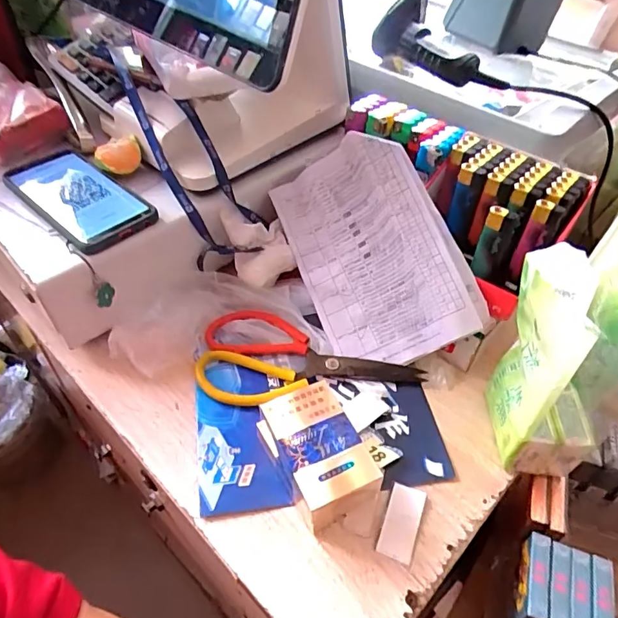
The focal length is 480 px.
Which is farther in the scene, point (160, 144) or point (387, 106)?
point (387, 106)

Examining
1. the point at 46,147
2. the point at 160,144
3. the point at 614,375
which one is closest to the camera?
the point at 614,375

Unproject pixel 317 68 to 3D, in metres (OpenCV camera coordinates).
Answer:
(0.008, -0.235, 0.467)

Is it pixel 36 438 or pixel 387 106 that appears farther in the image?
pixel 36 438

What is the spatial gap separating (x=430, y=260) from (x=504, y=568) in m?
0.27

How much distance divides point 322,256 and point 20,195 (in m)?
0.29

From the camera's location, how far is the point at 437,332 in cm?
41.0

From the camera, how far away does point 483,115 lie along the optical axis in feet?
1.56

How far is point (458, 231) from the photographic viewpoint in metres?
0.47

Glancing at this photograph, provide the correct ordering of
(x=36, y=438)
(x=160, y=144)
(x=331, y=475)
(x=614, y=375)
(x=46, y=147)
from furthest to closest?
(x=36, y=438) → (x=46, y=147) → (x=160, y=144) → (x=614, y=375) → (x=331, y=475)

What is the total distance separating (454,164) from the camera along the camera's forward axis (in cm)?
45.4

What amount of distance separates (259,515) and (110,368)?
7.44 inches

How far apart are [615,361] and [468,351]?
11.2 cm

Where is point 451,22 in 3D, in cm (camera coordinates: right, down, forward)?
(20.5, -41.2, 68.8)

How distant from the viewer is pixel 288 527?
34.3 cm

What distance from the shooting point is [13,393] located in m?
1.05

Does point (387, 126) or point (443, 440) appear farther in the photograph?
point (387, 126)

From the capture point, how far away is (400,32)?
1.829 feet

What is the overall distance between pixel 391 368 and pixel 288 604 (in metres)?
0.20

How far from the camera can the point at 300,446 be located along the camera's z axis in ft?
1.10

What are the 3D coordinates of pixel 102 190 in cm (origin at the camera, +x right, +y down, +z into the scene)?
(-19.2, -11.0, 44.3)

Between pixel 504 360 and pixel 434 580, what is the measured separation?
169 millimetres

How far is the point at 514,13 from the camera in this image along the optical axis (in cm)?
59.1
